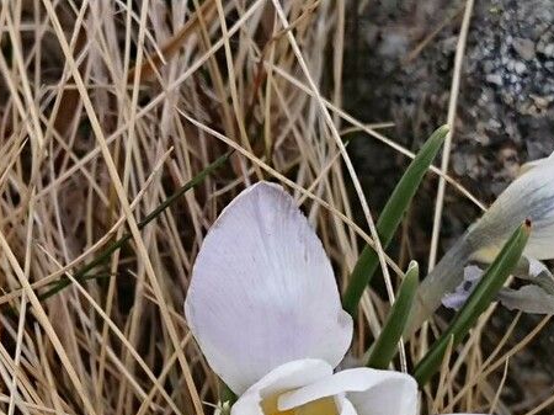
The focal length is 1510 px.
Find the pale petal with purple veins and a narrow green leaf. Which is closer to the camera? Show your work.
Pale petal with purple veins: at (264, 291), depth ≈ 22.7 cm
Narrow green leaf: at (140, 224), depth ≈ 28.4 cm
Comparison: 22.7 < 28.4
Closer to the camera: pale petal with purple veins
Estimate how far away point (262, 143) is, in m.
0.317
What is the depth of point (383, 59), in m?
0.323
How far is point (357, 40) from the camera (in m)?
0.327
